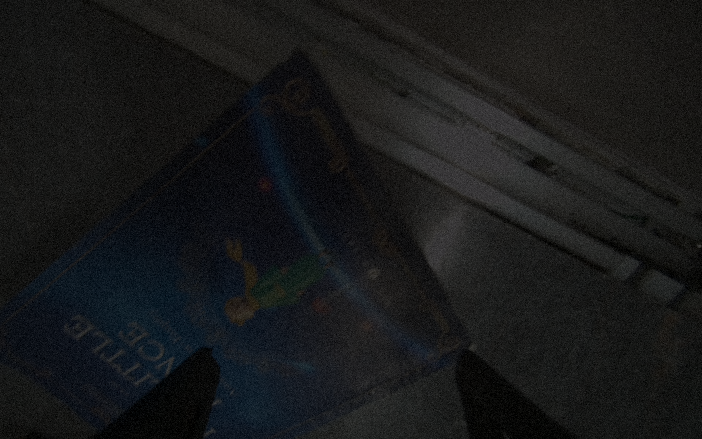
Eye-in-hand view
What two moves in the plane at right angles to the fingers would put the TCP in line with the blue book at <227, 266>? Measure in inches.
Move 1.9 inches to the left and 0.8 inches up to align with the blue book at <227, 266>.

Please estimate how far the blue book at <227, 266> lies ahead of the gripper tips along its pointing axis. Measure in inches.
Estimated 1.1 inches.

